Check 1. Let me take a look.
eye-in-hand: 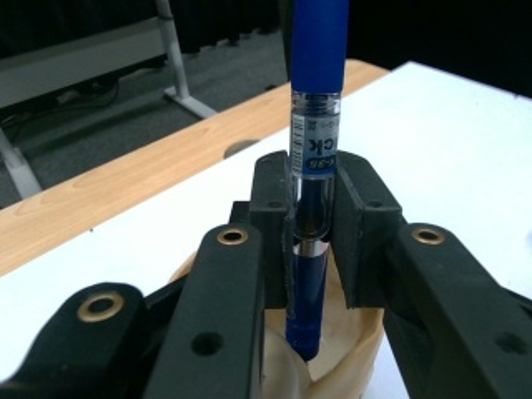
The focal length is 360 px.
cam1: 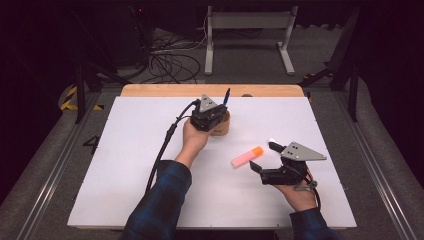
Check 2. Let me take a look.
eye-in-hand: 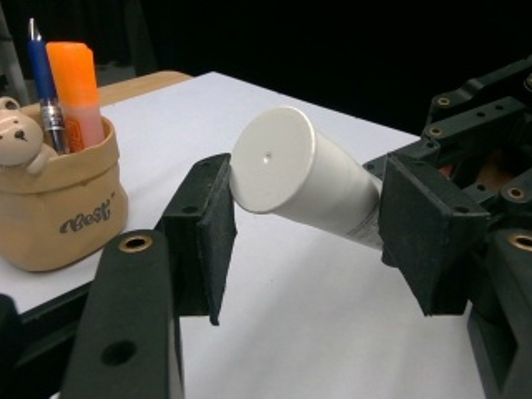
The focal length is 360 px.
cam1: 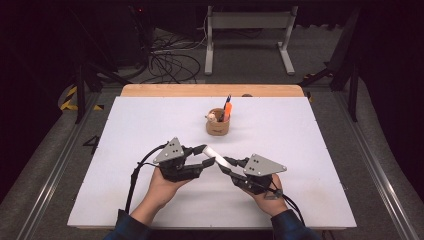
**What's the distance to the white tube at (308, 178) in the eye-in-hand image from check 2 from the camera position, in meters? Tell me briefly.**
0.092 m or so.

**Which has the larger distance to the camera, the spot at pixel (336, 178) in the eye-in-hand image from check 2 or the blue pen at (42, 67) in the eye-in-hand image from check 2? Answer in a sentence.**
It would be the blue pen at (42, 67) in the eye-in-hand image from check 2.

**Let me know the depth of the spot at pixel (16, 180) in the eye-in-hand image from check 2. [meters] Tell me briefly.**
Approximately 0.195 m.

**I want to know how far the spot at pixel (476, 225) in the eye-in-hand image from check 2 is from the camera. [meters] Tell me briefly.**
0.071 m from the camera.

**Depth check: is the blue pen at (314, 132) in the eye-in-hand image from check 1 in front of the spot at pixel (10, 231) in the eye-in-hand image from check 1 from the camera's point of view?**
yes

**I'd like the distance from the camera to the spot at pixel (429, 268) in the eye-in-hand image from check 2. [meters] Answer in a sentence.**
The spot at pixel (429, 268) in the eye-in-hand image from check 2 sits about 0.079 m away.

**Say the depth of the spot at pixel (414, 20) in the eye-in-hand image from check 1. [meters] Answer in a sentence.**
The camera is 0.794 m from the spot at pixel (414, 20) in the eye-in-hand image from check 1.

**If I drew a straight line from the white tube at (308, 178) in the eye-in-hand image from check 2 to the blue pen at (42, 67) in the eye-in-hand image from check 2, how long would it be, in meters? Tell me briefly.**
Straight line: 0.226 m.

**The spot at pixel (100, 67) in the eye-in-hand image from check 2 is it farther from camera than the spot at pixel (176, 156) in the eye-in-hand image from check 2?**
yes

